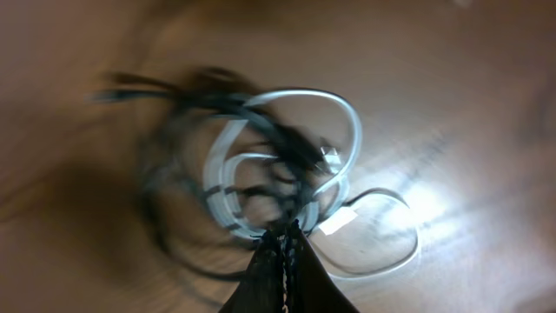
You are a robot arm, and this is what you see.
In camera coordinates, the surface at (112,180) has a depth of 260 millimeters.
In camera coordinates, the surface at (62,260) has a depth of 308 millimeters.
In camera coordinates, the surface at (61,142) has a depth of 255 millimeters.
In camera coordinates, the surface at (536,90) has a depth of 181 millimeters.
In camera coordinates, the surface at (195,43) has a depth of 206 millimeters.
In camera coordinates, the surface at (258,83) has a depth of 208 millimeters.
